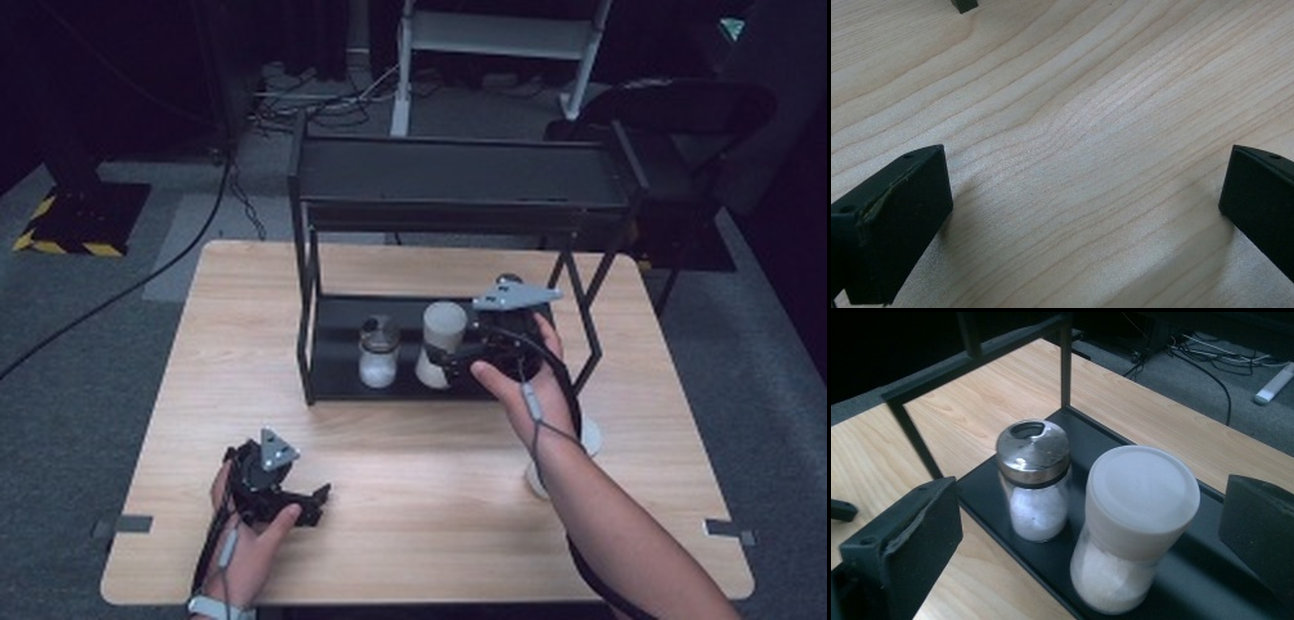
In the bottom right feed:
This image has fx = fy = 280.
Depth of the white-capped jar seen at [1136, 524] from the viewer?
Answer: approximately 126 mm
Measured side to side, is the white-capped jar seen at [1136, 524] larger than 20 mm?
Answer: yes
